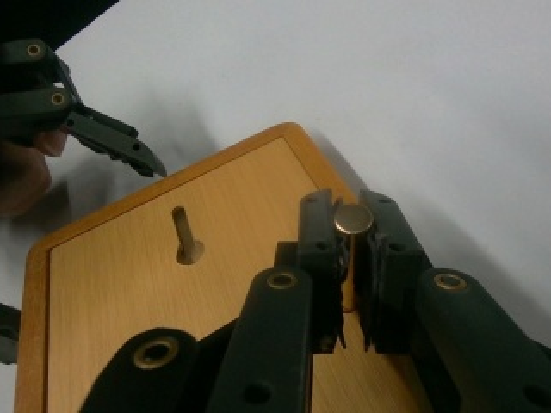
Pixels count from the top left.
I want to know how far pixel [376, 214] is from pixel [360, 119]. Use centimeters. about 9.4 cm
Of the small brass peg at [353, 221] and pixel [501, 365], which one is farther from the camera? the small brass peg at [353, 221]
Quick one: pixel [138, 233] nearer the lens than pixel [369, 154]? yes
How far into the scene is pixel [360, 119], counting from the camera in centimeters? about 16.8 cm
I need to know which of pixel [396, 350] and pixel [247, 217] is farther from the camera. pixel [247, 217]
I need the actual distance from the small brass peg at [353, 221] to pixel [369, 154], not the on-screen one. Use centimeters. about 8.1 cm
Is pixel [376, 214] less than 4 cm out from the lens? no
